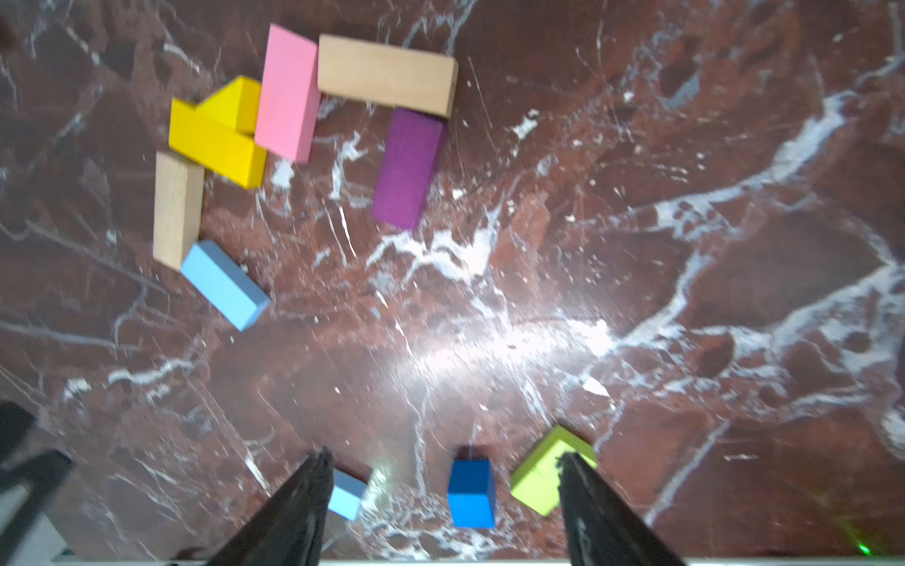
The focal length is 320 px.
Question: Viewing this photo the right way up, on which side of the lime brick at (535, 478) does the yellow block at (224, 150) appear: left or right?
Answer: left

Question: If someone pokes the left side of the purple brick at (416, 130) from the camera's perspective, does it slide closer or farther with respect to the yellow block at (224, 150)?
Answer: farther

